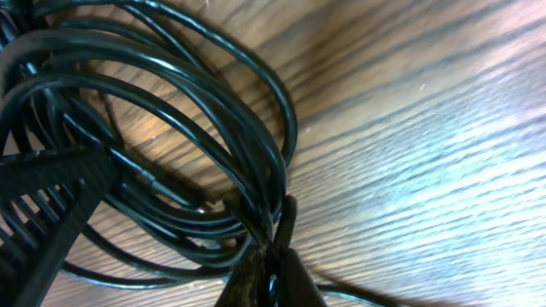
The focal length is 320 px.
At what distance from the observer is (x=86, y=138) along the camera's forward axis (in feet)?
0.448

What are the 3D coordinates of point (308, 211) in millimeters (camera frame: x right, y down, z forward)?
(15, 25, 136)

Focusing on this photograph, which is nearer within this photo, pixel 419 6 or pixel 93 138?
pixel 419 6

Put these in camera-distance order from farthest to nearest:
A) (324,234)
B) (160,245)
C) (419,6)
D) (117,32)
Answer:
(160,245), (324,234), (117,32), (419,6)

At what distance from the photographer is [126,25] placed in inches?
4.56

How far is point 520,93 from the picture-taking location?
95 mm

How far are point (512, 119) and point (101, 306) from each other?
0.822 ft

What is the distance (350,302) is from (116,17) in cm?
16.1

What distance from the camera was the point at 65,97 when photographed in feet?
0.425

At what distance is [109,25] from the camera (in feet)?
0.383

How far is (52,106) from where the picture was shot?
130mm

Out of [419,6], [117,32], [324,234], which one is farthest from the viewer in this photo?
[324,234]

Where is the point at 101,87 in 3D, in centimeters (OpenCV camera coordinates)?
(-6.0, -2.3, 11.2)

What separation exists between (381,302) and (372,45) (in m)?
0.118

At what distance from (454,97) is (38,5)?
15.3 cm

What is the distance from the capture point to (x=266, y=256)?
0.085m

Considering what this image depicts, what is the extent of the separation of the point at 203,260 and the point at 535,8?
0.157 m

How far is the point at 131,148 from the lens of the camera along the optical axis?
144 millimetres

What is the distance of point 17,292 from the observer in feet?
0.334

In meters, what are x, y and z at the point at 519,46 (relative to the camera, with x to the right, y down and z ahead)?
(0.072, -0.031, 0.089)

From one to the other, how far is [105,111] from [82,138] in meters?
0.015

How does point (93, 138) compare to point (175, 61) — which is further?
point (93, 138)

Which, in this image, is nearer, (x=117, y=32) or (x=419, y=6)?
(x=419, y=6)
